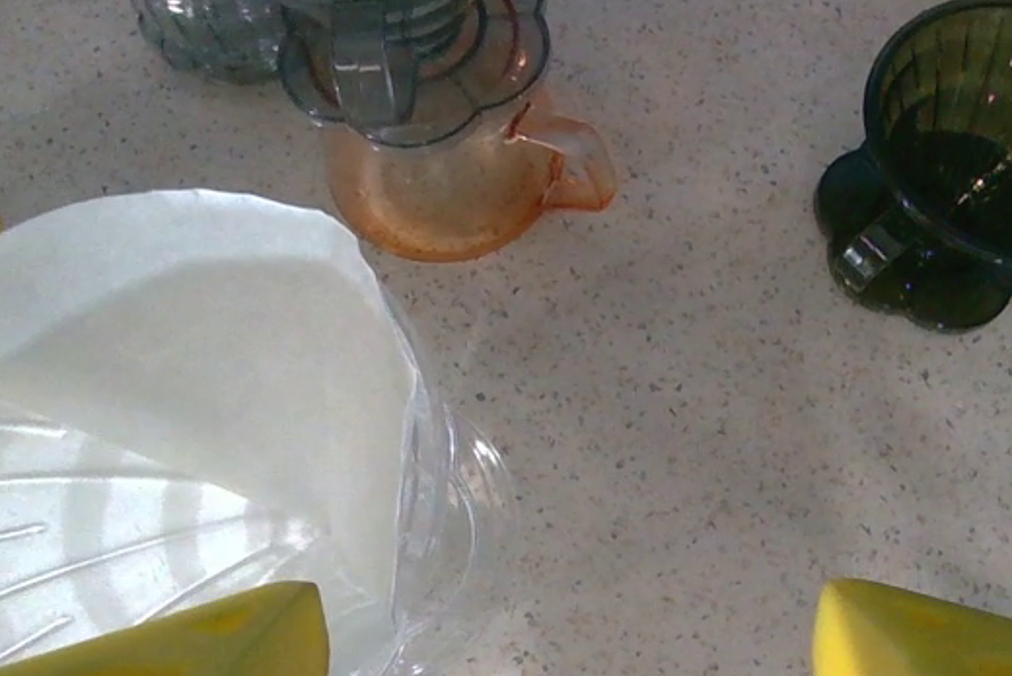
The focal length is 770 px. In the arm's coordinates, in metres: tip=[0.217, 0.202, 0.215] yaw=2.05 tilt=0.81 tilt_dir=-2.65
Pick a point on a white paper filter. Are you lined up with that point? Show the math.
White paper filter: at (185, 382)
Going straight down, the gripper lands at: (579, 619)
Error right in the picture: about -0.060 m
Error up in the picture: about 0.034 m
Picture right, in the arm's axes = (cos(yaw), sin(yaw)) = (cos(2.05), sin(2.05)) = (-0.461, 0.887)
Picture up, in the arm's axes = (-sin(yaw), cos(yaw)) = (-0.887, -0.461)
Move = error right * picture right + error up * picture up = -0.060 * (-0.461, 0.887) + 0.034 * (-0.887, -0.461) = (-0.002, -0.069) m
Target = tip + move = (0.217, 0.202) + (-0.002, -0.069) = (0.215, 0.133) m
Distance to move = sqrt((-0.002)^2 + (-0.069)^2) = 0.069 m
Lined up (within 0.02 m)? 0.069 >= 0.02, so no
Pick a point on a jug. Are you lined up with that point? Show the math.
Jug: at (218, 28)
Going straight down, the gripper lands at: (579, 619)
Error right in the picture: about -0.149 m
Error up in the picture: about 0.238 m
Picture right, in the arm's axes = (cos(yaw), sin(yaw)) = (cos(2.05), sin(2.05)) = (-0.461, 0.887)
Picture up, in the arm's axes = (-sin(yaw), cos(yaw)) = (-0.887, -0.461)
Move = error right * picture right + error up * picture up = -0.149 * (-0.461, 0.887) + 0.238 * (-0.887, -0.461) = (-0.142, -0.242) m
Target = tip + move = (0.217, 0.202) + (-0.142, -0.242) = (0.075, -0.040) m
Distance to move = sqrt((-0.142)^2 + (-0.242)^2) = 0.281 m
Lined up (within 0.02 m)? 0.281 >= 0.02, so no
